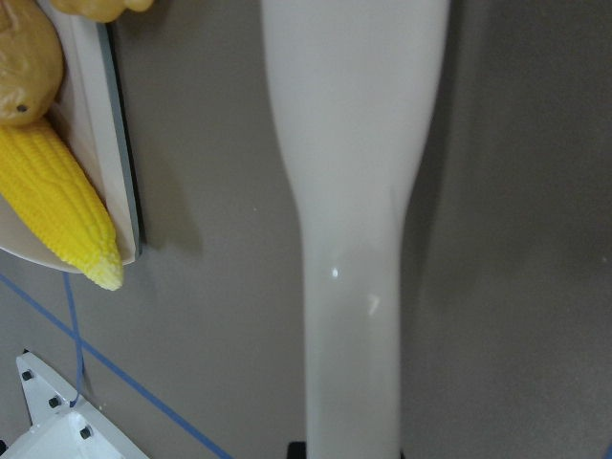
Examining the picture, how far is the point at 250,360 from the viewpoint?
0.27 m

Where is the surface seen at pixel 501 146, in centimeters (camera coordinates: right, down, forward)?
(6.6, -2.7, 14.9)

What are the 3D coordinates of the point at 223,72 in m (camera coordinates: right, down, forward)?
(-0.041, -0.076, 0.214)

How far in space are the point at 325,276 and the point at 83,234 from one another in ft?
0.68

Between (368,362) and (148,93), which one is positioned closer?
(368,362)

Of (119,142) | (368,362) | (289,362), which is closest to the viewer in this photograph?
(368,362)

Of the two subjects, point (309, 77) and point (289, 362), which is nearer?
point (309, 77)

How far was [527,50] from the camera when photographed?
5.37 inches

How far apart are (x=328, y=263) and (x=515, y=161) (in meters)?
0.07

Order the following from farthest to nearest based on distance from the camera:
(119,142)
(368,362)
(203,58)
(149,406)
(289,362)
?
1. (149,406)
2. (119,142)
3. (289,362)
4. (203,58)
5. (368,362)

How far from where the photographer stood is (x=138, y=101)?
262 mm

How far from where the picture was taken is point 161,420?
1.204ft

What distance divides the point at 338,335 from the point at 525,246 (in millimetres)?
78

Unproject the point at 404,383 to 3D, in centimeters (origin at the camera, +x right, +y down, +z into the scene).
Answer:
(4.5, 7.2, 20.4)

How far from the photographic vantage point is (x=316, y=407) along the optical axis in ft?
0.40

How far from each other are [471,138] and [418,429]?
13.6cm

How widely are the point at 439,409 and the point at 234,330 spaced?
0.420ft

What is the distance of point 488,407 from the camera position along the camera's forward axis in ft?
0.59

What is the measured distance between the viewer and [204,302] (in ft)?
0.92

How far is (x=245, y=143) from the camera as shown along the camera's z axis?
8.66 inches

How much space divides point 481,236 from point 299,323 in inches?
4.33

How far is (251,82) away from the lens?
0.21 m
